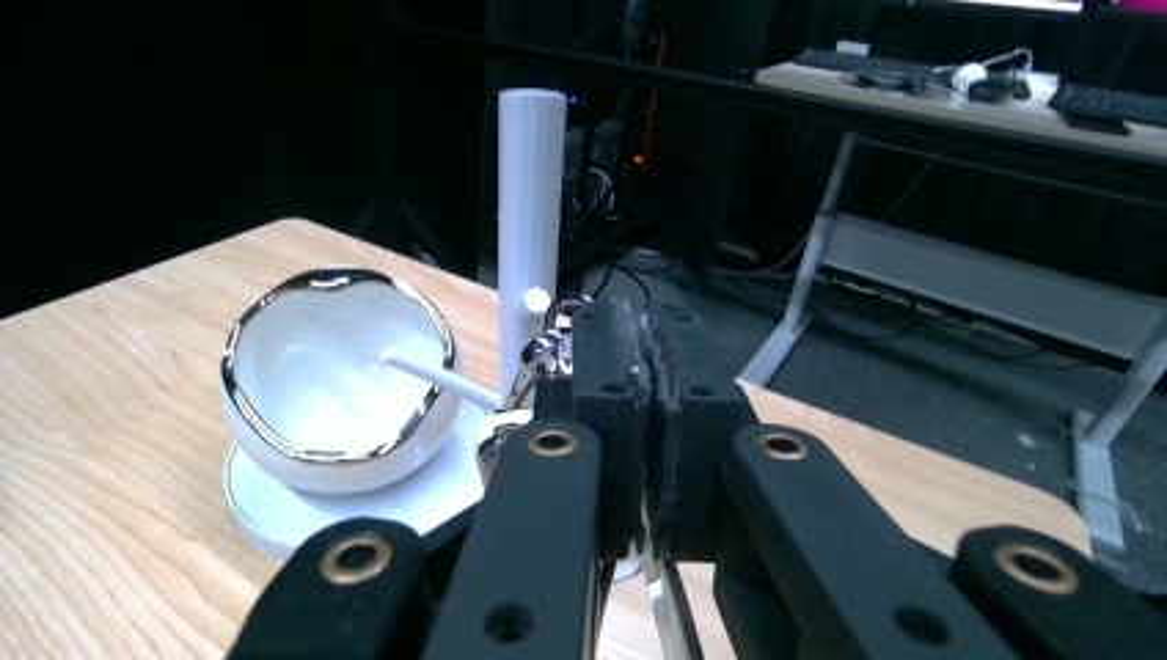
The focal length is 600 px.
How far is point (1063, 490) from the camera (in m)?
1.284
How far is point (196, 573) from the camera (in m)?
0.322
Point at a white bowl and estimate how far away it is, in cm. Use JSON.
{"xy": [337, 419], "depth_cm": 38.6}
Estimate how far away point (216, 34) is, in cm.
100.2
